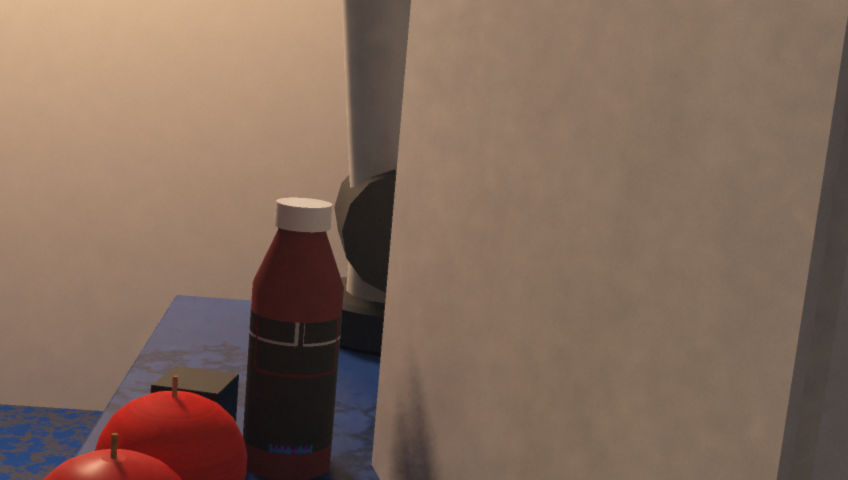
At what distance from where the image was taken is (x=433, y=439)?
0.560 metres

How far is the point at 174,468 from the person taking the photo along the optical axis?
53.6cm

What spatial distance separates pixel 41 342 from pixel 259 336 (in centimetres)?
237.8

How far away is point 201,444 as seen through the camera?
544 millimetres

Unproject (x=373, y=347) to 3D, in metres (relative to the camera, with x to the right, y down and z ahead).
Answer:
(-0.037, 0.079, 0.883)

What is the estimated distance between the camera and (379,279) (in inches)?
34.70

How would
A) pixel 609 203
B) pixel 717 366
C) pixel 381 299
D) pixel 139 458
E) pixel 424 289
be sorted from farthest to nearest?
pixel 381 299 > pixel 424 289 > pixel 139 458 > pixel 609 203 > pixel 717 366

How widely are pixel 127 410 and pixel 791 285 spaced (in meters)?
0.363

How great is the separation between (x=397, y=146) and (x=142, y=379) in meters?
0.247

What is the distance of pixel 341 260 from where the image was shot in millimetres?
2859

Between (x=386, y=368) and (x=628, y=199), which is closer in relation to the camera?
(x=628, y=199)

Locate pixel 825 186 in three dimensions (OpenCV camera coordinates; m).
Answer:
(0.090, -0.012, 0.268)

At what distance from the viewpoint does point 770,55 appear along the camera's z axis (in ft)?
0.953

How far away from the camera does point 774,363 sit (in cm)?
28.4

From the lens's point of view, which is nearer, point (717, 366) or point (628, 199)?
point (717, 366)

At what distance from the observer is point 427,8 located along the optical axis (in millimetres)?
597

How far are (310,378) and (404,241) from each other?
0.089 metres
